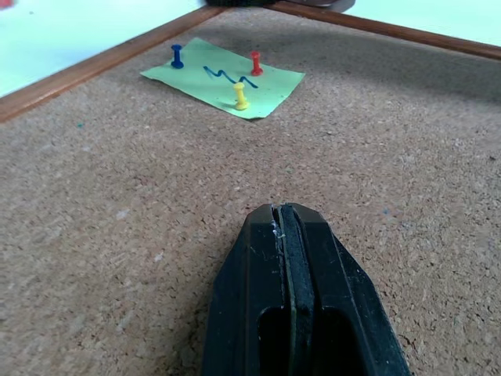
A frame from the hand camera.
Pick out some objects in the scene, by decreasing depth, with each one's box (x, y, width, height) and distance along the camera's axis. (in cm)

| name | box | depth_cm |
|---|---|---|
| blue push pin | [171, 44, 13, 25] | 18.8 |
| red push pin | [250, 51, 13, 25] | 18.4 |
| green paper note | [141, 38, 164, 81] | 17.7 |
| yellow push pin | [233, 82, 17, 28] | 15.8 |
| cork board | [0, 9, 501, 367] | 11.8 |

